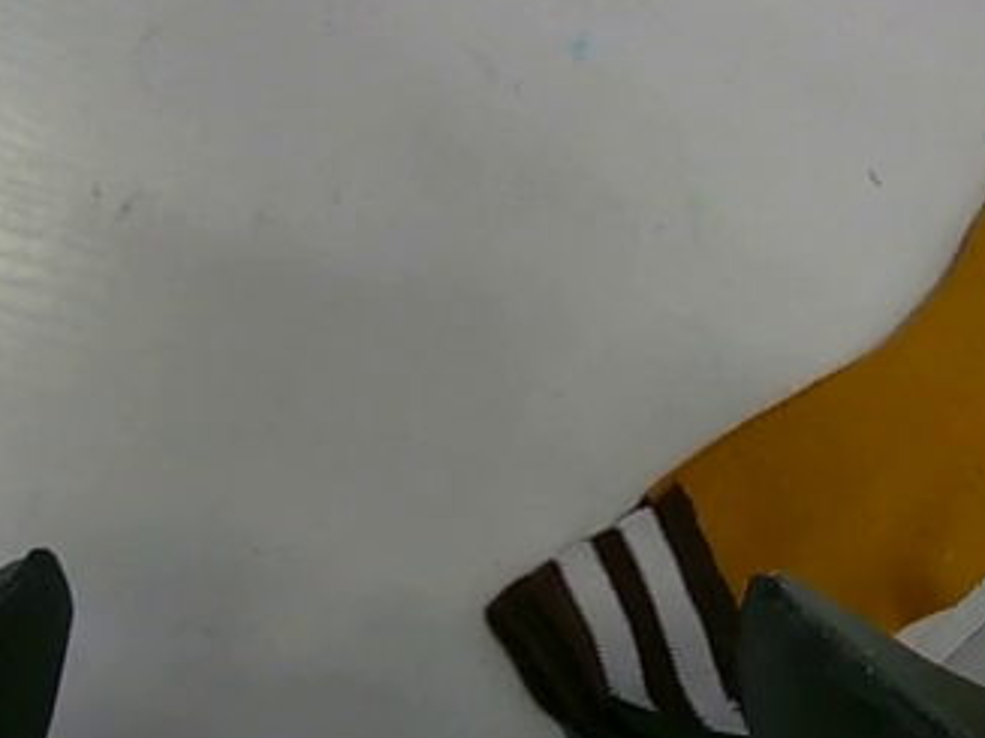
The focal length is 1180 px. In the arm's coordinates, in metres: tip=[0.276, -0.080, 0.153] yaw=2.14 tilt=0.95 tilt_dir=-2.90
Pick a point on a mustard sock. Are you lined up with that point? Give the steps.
Mustard sock: pixel (917, 468)
Where the gripper would land, going straight down: (183, 523)
Offset right in the image ≈ 0.221 m
Offset up in the image ≈ 0.014 m
Image right, in the arm's axes = (cos(yaw), sin(yaw)) = (cos(2.14), sin(2.14)) = (-0.539, 0.842)
Image up, in the arm's axes = (-sin(yaw), cos(yaw)) = (-0.842, -0.539)
Move = offset right * image right + offset up * image up = 0.221 * (-0.539, 0.842) + 0.014 * (-0.842, -0.539) = (-0.131, 0.179) m
Goal = tip + move = (0.276, -0.080) + (-0.131, 0.179) = (0.145, 0.099) m
Distance to move = sqrt((-0.131)^2 + 0.179^2) = 0.222 m
Lined up (within 0.02 m)? 0.222 >= 0.02, so no
